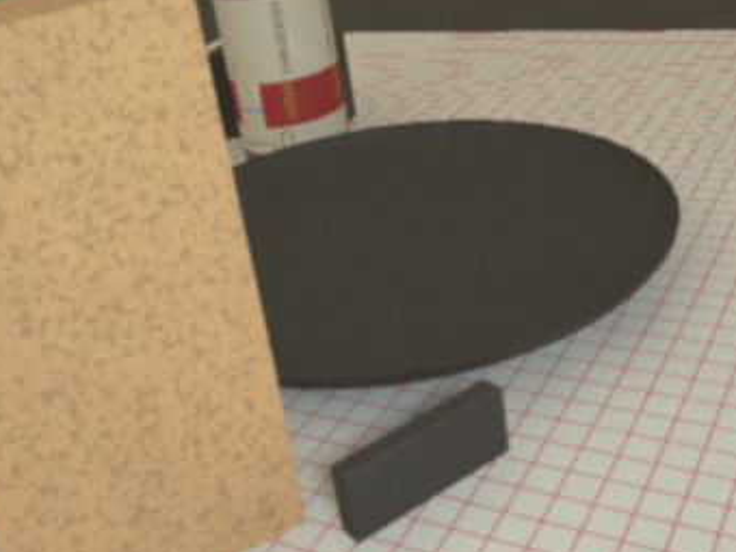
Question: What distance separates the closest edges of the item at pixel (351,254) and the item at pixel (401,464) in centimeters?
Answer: 1.4

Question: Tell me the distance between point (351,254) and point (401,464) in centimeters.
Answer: 16.6

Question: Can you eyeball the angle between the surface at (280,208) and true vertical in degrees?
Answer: 88

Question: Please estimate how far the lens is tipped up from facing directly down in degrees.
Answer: 63

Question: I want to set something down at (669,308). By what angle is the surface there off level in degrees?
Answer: 0

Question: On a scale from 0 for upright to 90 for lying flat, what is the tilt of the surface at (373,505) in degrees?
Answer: 0

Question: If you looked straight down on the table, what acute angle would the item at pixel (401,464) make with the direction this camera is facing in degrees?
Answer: 59

